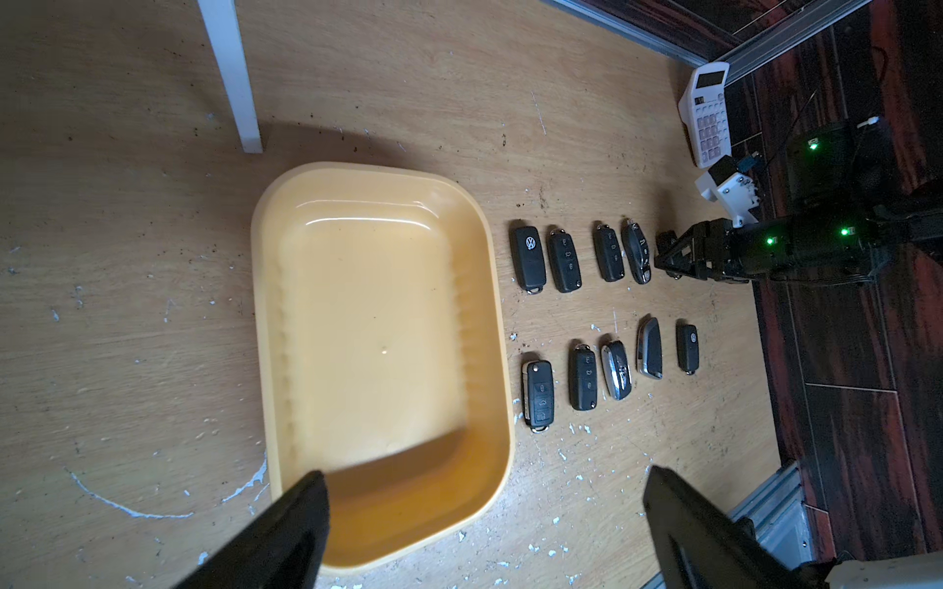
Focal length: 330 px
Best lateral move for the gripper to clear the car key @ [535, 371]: left.
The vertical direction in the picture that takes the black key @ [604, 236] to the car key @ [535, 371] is down.
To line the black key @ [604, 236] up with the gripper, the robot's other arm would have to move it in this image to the left.
